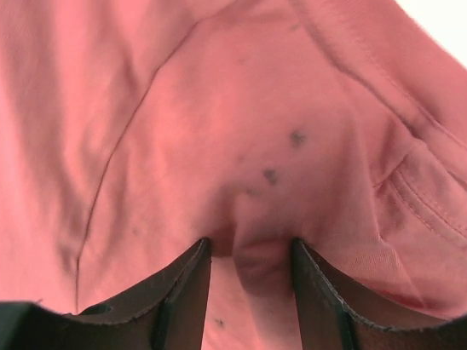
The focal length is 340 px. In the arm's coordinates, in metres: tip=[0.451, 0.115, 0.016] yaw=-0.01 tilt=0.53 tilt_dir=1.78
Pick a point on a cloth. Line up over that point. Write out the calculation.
Cloth: at (147, 125)
Spot straight below the gripper: (249, 247)
Gap right in the picture ~ -0.043 m
Gap up in the picture ~ 0.053 m
Picture right, in the arm's axes = (cos(yaw), sin(yaw)) = (cos(-0.01), sin(-0.01)) = (1.000, -0.010)
Picture up, in the arm's axes = (-sin(yaw), cos(yaw)) = (0.010, 1.000)
Move = gap right * picture right + gap up * picture up = -0.043 * (1.000, -0.010) + 0.053 * (0.010, 1.000) = (-0.042, 0.053) m
New position = tip + move = (0.451, 0.115) + (-0.042, 0.053) = (0.409, 0.168) m
Length of the move = sqrt((-0.042)**2 + 0.053**2) = 0.068 m
Lined up to begin with (within 0.02 m)? 0.068 >= 0.02, so no
